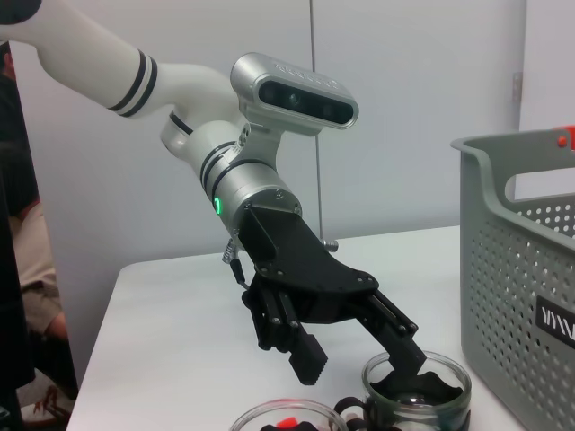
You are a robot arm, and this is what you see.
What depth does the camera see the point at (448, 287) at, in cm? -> about 61.5 cm
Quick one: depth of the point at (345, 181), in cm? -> about 83.2 cm
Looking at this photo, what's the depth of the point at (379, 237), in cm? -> about 79.5 cm
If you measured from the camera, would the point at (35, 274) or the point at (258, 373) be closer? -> the point at (258, 373)
